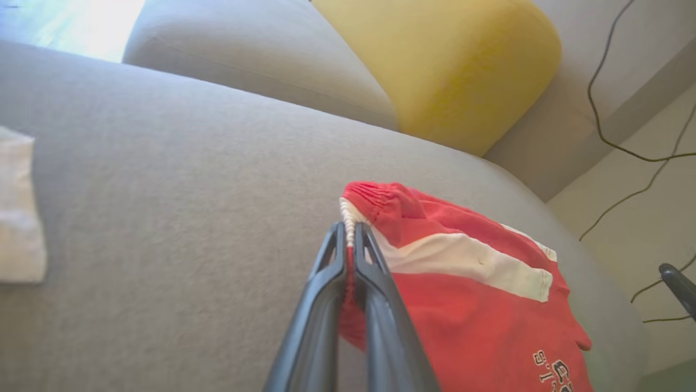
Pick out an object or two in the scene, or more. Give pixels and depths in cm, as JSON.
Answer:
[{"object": "garment", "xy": [468, 288], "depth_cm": 17.0}, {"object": "yellow back cushion", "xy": [446, 66], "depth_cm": 63.9}]

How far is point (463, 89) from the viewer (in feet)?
2.123

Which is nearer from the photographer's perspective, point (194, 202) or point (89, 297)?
point (89, 297)

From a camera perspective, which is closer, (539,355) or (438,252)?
(438,252)

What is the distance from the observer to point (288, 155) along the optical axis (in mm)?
257

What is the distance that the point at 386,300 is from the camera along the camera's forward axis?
0.238ft

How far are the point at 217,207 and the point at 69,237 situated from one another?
0.249 feet

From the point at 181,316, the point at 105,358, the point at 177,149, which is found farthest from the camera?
the point at 177,149

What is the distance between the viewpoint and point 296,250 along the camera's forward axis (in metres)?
0.188

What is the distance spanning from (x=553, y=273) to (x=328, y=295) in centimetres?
32.9

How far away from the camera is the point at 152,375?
112 mm

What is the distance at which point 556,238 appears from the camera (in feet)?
1.558

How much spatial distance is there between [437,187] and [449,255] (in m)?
0.216

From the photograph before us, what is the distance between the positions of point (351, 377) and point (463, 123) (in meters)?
0.723

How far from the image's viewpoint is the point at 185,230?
160 millimetres

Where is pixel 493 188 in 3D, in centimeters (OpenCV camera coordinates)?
(26.7, -3.5, 48.5)

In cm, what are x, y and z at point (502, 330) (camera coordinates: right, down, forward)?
(10.9, 8.7, 18.5)

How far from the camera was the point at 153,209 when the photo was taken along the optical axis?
16.0cm
